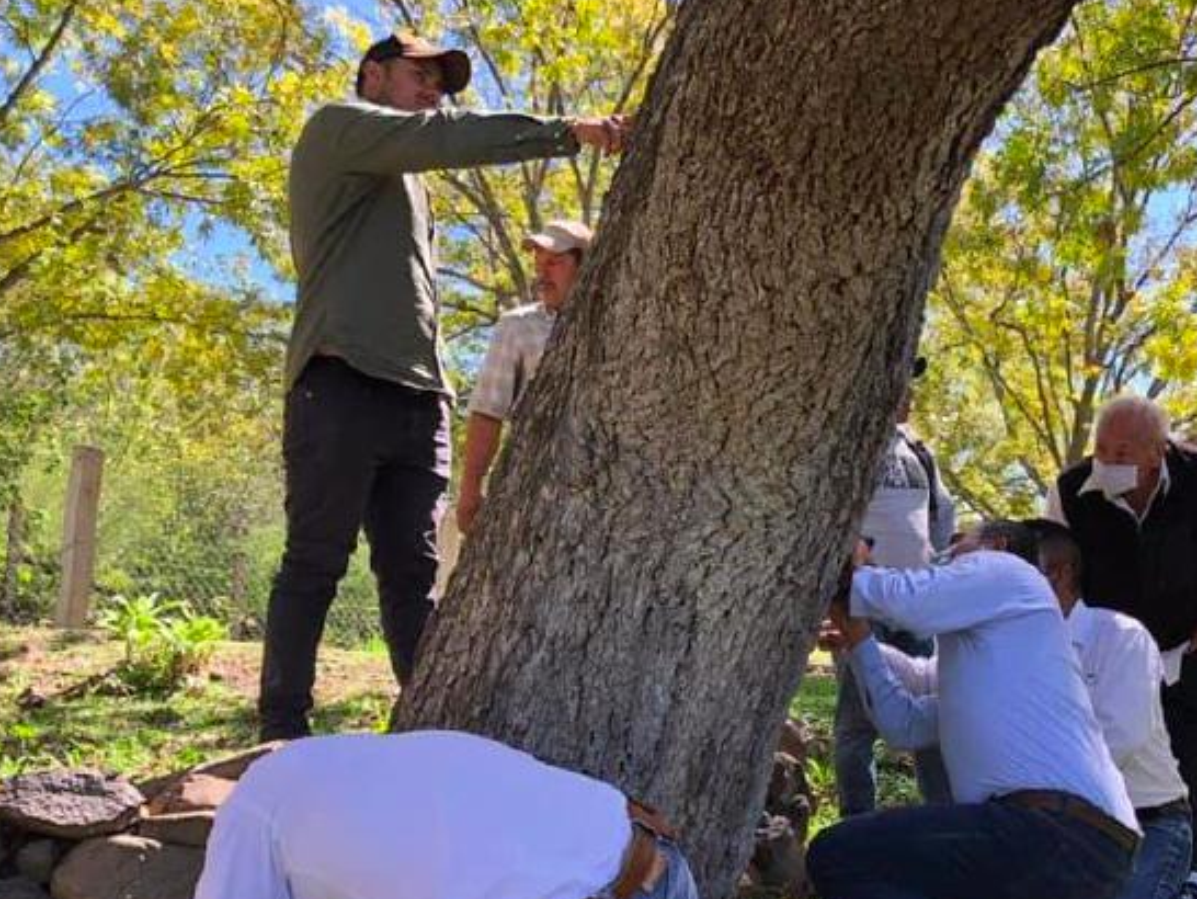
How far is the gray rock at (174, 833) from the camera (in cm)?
384.0
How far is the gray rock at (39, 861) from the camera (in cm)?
379.5
